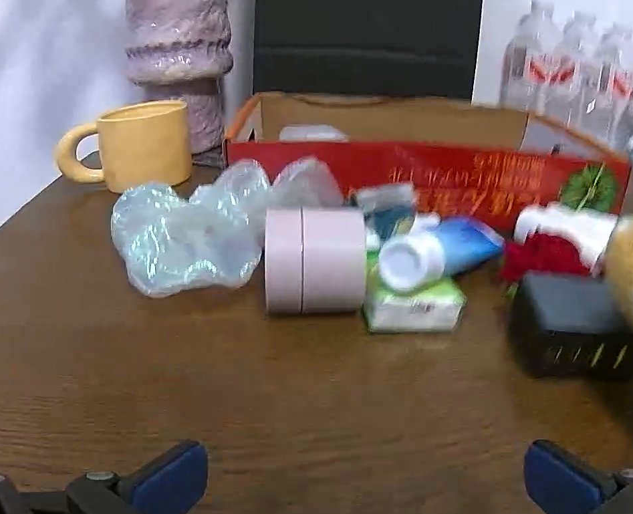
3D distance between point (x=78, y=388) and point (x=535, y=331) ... 22.3 cm
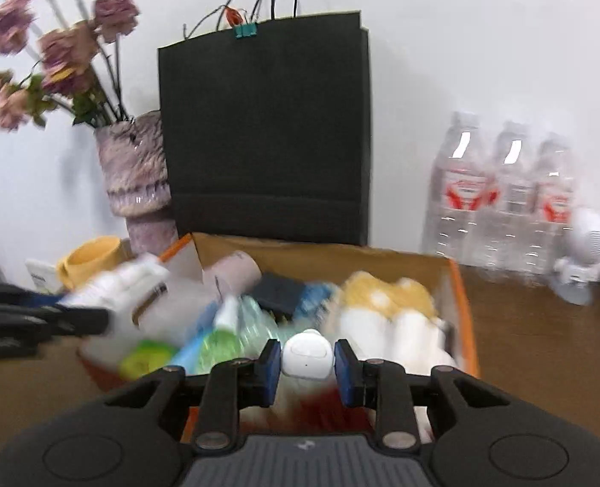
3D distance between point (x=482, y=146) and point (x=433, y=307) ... 21.3 cm
